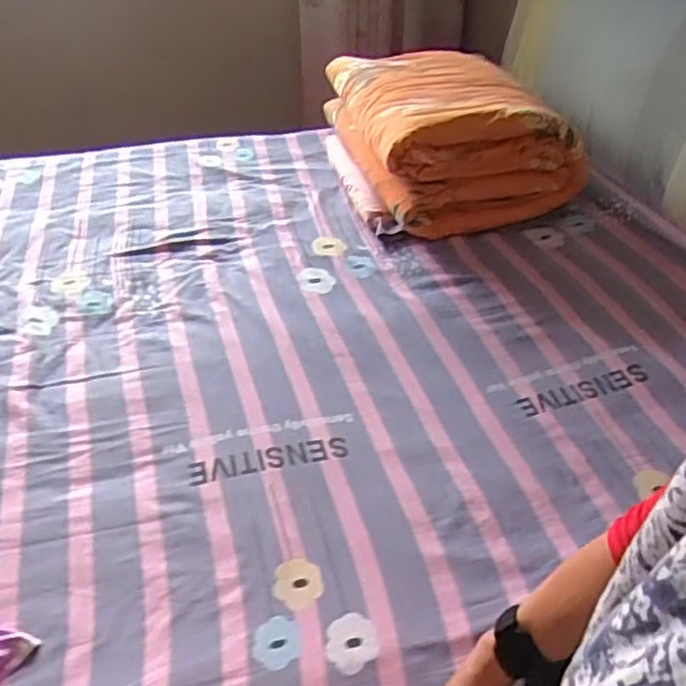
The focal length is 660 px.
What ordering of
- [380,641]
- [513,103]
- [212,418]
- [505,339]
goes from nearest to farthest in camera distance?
[380,641]
[212,418]
[505,339]
[513,103]

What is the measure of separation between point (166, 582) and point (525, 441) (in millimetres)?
601

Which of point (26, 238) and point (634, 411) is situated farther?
point (26, 238)

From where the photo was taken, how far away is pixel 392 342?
1.277 metres

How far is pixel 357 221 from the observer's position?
1545 millimetres

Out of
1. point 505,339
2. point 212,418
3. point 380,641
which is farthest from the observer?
point 505,339

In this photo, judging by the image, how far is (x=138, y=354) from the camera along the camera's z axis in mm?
1236

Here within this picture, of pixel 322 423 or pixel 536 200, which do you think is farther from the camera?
pixel 536 200

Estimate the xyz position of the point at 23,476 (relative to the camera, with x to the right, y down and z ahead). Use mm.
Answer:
(-496, 207, 1030)

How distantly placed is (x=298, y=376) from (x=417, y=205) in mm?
488

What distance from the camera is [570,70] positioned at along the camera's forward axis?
4.575 ft

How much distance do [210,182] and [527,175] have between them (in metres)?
0.786

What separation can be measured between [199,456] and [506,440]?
1.665 ft

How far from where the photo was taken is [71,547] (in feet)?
3.101

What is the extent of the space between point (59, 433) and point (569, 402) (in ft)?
2.847

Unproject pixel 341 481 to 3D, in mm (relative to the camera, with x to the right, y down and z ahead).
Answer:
(-2, 219, 1050)

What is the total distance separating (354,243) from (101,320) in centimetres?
56.9

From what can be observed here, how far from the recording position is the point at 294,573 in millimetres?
930

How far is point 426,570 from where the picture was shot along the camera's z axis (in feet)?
3.059

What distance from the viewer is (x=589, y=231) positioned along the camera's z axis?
1483 millimetres

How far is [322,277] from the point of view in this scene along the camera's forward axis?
55.55 inches

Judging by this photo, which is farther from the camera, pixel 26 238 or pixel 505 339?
pixel 26 238

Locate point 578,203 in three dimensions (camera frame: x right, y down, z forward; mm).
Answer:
(534, -317, 1505)
